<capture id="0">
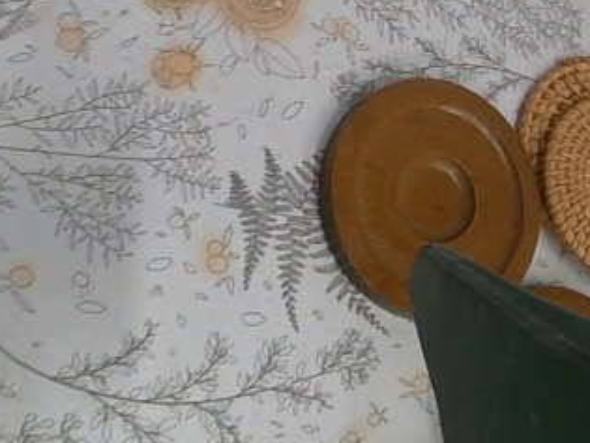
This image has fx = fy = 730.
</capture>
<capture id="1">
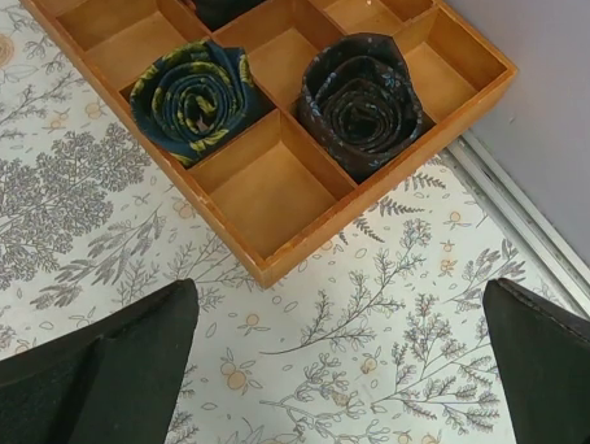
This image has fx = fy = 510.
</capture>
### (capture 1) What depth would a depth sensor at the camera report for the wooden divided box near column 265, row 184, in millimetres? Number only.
400

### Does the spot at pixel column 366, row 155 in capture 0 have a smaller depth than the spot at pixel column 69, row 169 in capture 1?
Yes

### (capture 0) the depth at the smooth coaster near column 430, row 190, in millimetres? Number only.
335

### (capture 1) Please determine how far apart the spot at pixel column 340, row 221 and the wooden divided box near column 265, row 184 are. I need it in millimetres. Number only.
71

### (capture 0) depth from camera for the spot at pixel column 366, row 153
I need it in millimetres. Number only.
320

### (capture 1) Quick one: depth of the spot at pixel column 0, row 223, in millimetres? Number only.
390

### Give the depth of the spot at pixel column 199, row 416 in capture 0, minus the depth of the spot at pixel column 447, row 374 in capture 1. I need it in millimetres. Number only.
-65

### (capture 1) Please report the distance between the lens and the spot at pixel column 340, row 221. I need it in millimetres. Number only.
367

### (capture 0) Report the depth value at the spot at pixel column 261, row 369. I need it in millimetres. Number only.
301

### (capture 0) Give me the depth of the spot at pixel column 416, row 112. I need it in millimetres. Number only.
334

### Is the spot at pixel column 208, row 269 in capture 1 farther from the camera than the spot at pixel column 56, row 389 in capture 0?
Yes

